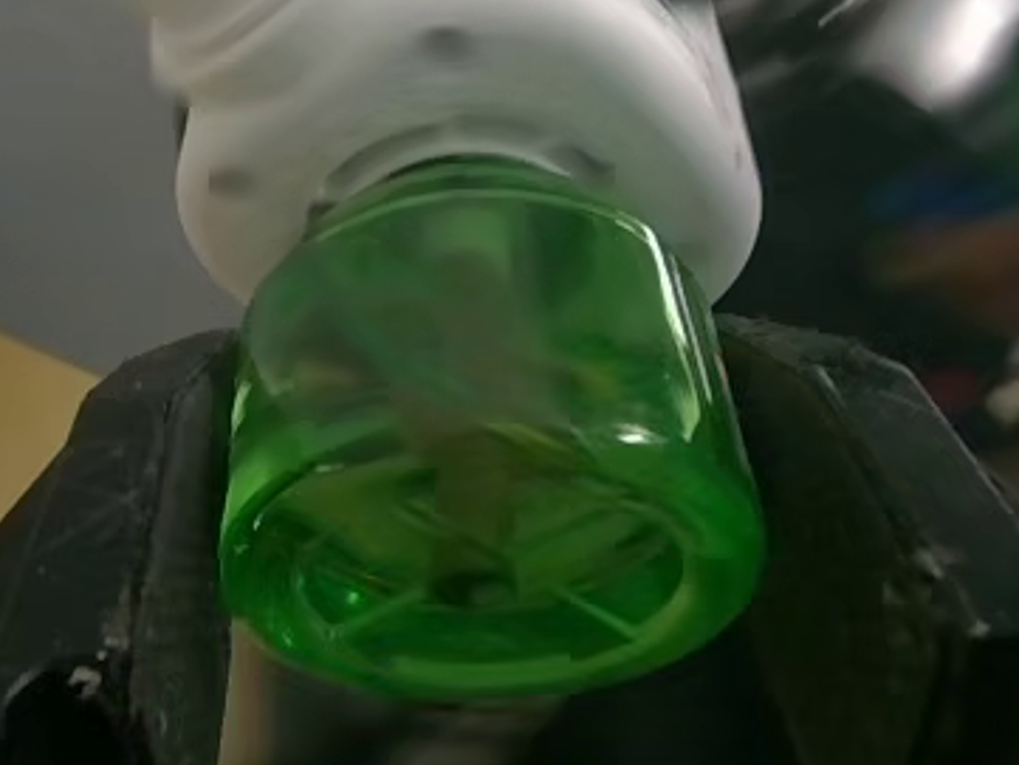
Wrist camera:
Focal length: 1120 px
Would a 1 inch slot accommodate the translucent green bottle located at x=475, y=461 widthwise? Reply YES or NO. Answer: NO
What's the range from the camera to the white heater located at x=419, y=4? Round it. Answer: Approximately 4 inches
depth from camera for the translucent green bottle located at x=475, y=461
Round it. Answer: Approximately 3 inches
